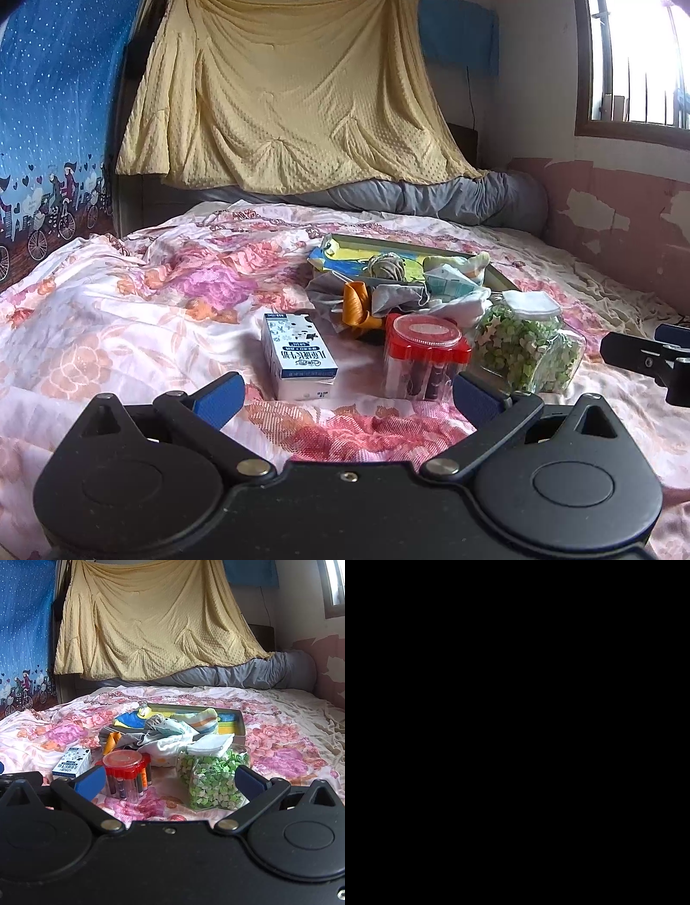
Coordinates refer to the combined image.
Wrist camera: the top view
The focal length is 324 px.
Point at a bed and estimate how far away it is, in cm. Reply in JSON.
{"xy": [129, 310], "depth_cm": 25.8}
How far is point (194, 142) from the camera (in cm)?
114.0
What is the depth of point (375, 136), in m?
1.345
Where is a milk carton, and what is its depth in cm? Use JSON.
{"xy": [297, 357], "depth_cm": 28.8}
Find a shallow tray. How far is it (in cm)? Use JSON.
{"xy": [501, 276], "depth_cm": 59.3}
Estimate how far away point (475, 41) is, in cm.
152.5
